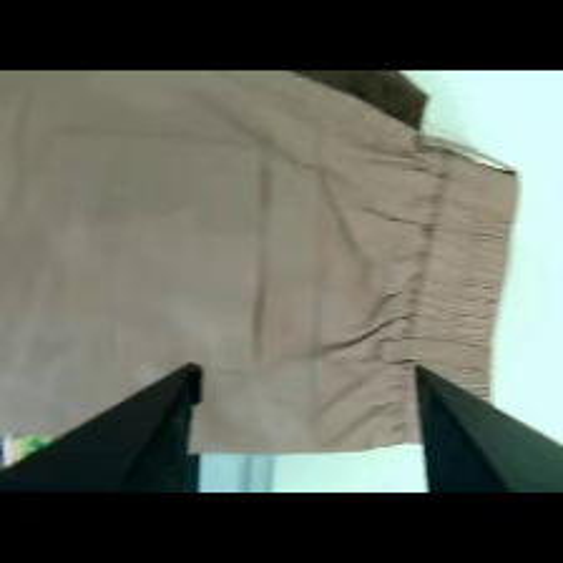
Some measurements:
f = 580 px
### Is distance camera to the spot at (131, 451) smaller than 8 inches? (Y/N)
Y

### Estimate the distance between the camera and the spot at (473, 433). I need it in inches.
4.8

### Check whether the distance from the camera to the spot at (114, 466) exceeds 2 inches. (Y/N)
Y

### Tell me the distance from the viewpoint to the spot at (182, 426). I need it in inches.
5.9

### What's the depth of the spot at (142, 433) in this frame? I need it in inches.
4.8

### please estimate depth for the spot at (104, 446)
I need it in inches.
4.4

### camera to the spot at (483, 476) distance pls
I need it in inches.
4.6

